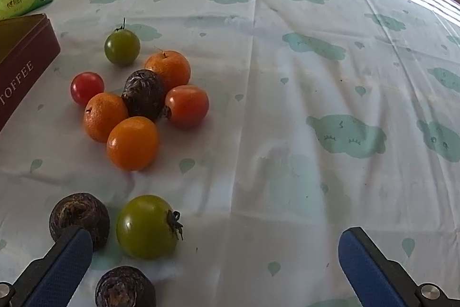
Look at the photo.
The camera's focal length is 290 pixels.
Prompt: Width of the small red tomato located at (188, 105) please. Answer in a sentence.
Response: Width-wise, the small red tomato located at (188, 105) comes in at 3.2 centimeters.

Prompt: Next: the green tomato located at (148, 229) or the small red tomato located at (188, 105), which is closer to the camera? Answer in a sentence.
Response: Between the green tomato located at (148, 229) and the small red tomato located at (188, 105), the one that comes first in depth is the green tomato.

